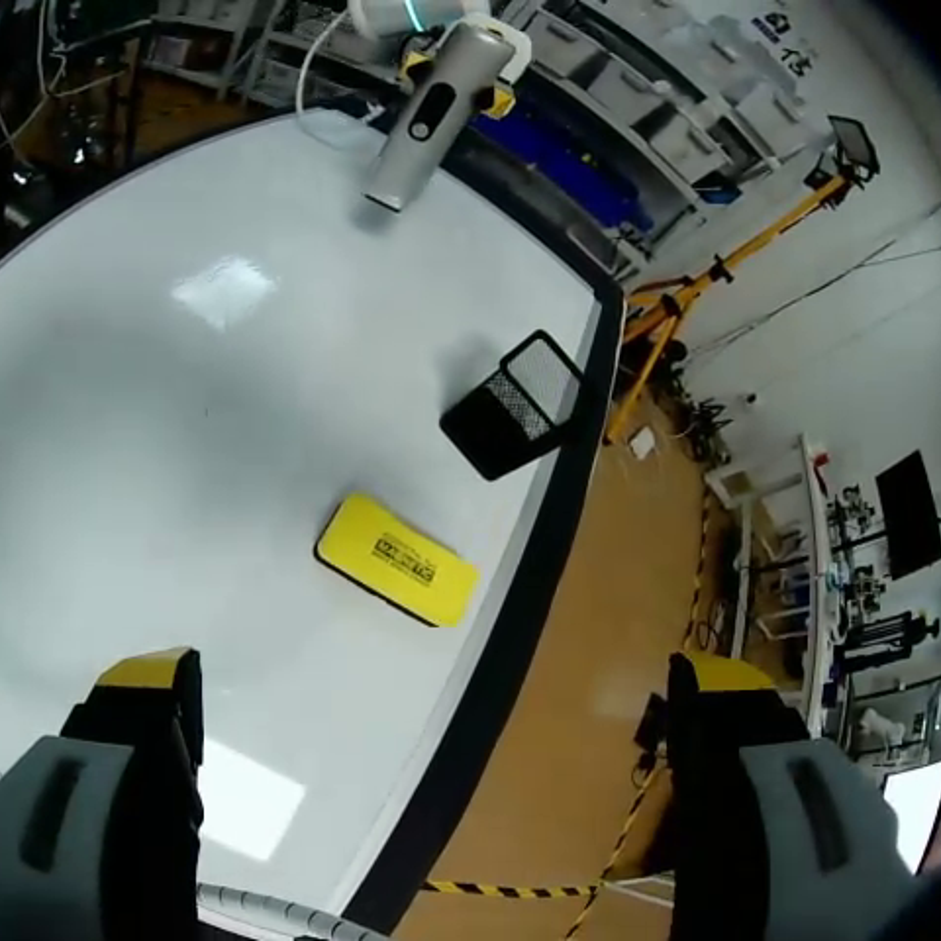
**Question:** Say the depth of the yellow eraser. Use a full sentence.
**Answer:** The yellow eraser has a depth from the camera of 266 mm.

**Question:** The length of the yellow eraser is what? Use a full sentence.
**Answer:** The maximum extent of the yellow eraser is roughly 110 mm.

**Question:** Quick one: is the yellow eraser under 35 mm wide? Answer yes or no.
**Answer:** No

